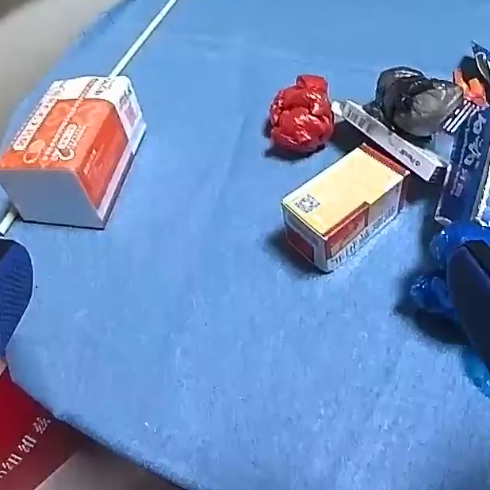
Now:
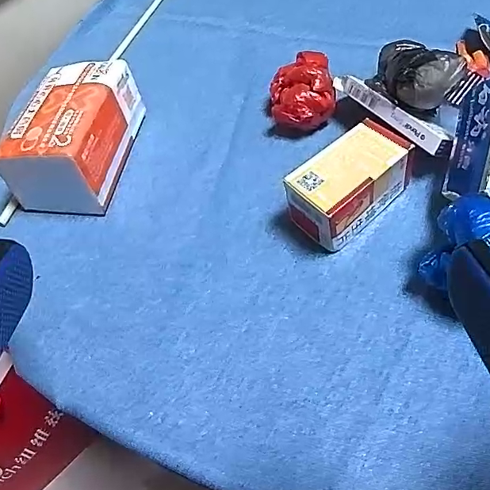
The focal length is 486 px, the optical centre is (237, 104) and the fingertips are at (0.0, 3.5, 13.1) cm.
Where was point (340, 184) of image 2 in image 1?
[336, 207]
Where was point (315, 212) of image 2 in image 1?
[312, 233]
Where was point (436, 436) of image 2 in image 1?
[424, 452]
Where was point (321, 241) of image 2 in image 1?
[316, 262]
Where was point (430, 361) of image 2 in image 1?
[419, 380]
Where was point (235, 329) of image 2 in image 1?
[232, 344]
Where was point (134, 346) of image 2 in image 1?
[131, 357]
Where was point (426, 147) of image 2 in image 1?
[420, 173]
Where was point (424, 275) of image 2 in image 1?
[415, 298]
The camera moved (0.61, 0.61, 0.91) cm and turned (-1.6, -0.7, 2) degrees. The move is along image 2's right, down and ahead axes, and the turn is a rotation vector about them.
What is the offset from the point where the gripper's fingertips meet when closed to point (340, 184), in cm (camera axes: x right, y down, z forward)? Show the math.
Match in image 1: (336, 207)
Lens distortion: small
With the camera's turn undone = (336, 207) rotated by (1.6, 0.7, -2) degrees = (345, 190)
Disparity in y = 190 − 184 = 6 px, too small to triangulate
Estimated depth ≈ 31.8 cm
Right of the camera ≈ 6.9 cm
Down from the camera ≈ 5.4 cm
From the fingertips = (right, down, depth) − fingertips = (6.9, 5.4, 31.8) − (0.0, 3.5, 13.1) = (6.9, 1.9, 18.7) cm
Between the fingers? no
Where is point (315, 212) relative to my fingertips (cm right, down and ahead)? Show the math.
Match in image 1: (312, 233)
Lens distortion: small
With the camera's turn undone = (312, 233) rotated by (1.6, 0.7, -2) degrees = (322, 216)
Disparity in x = 322 − 315 = 7 px, too small to triangulate
Estimated depth ≈ 31.0 cm
Right of the camera ≈ 5.1 cm
Down from the camera ≈ 7.0 cm
From the fingertips = (right, down, depth) − fingertips = (5.1, 7.0, 31.0) − (0.0, 3.5, 13.1) = (5.1, 3.5, 17.9) cm
Between the fingers? no
